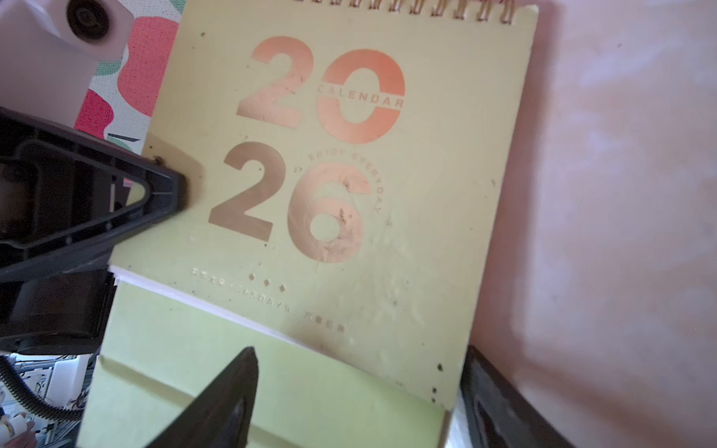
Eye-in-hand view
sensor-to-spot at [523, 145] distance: 10 centimetres.
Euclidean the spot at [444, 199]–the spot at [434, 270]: 2 centimetres.
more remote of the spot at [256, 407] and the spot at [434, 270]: The spot at [256, 407].
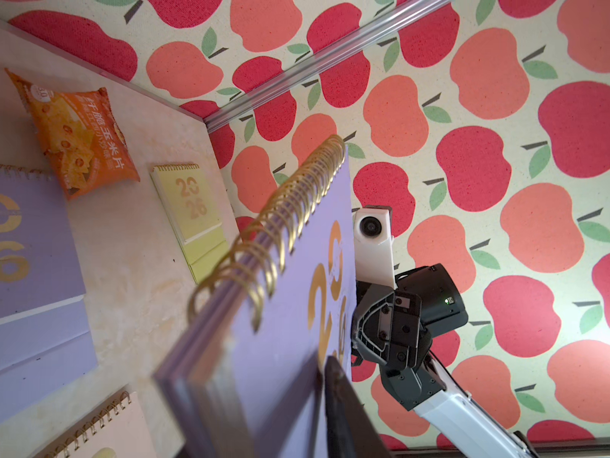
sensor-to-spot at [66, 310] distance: 26 centimetres.
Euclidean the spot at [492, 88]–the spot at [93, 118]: 77 centimetres.
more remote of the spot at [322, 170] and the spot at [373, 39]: The spot at [373, 39].
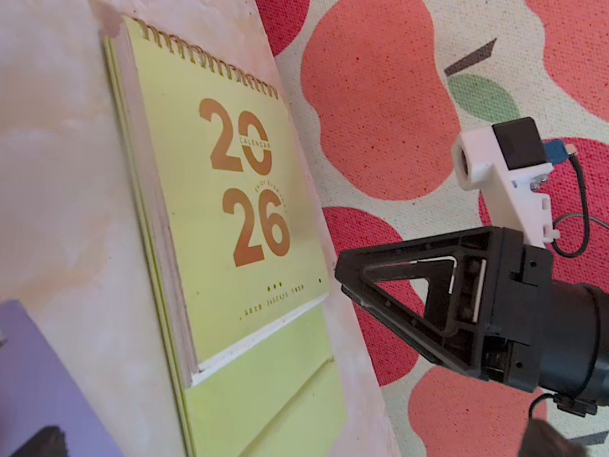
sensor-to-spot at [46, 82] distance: 15 centimetres.
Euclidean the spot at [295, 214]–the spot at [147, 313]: 13 centimetres.
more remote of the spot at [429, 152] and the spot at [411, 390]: The spot at [411, 390].
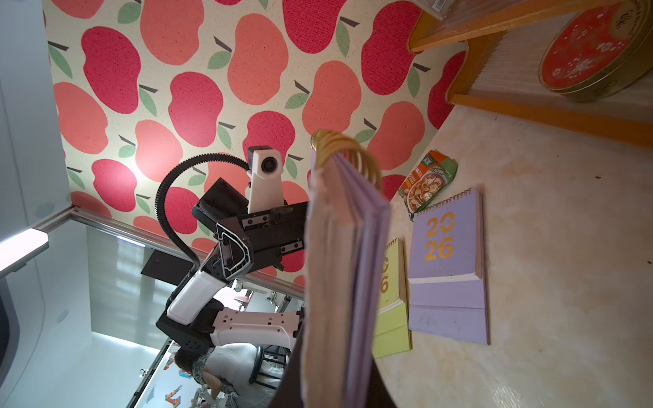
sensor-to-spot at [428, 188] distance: 49 centimetres.
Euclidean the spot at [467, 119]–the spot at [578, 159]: 24 centimetres.
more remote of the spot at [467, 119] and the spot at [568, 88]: The spot at [467, 119].
